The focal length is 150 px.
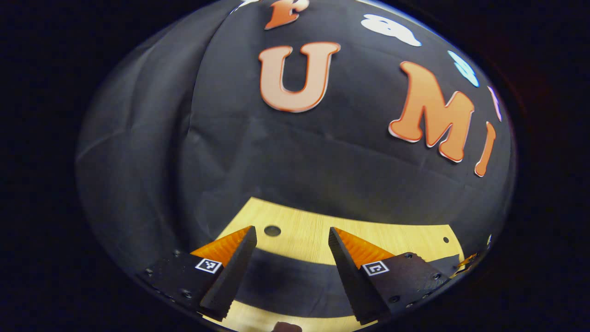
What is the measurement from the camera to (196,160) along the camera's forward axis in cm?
55.8

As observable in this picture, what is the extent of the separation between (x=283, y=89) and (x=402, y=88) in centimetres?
38.5

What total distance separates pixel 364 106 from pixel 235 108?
44.7 centimetres

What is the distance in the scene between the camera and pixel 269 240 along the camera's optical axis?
396mm

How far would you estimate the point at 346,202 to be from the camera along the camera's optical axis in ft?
1.710

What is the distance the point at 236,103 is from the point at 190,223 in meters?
0.703

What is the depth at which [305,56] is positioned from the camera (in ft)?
1.160

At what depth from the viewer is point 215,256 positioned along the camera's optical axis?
0.080 m

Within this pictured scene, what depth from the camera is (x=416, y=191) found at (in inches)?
15.18

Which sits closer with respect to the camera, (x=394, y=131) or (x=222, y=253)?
(x=222, y=253)

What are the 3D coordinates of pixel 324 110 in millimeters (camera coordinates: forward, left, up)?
(411, -89, 200)

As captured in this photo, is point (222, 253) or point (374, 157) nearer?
point (222, 253)

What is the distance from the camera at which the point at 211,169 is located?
594 millimetres

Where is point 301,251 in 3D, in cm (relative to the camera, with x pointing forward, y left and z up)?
(36.5, -1.8, -27.5)

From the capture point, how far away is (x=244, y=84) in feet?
1.432

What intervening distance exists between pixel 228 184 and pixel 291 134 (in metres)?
0.391

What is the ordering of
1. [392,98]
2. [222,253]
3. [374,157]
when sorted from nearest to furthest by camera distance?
[222,253], [392,98], [374,157]
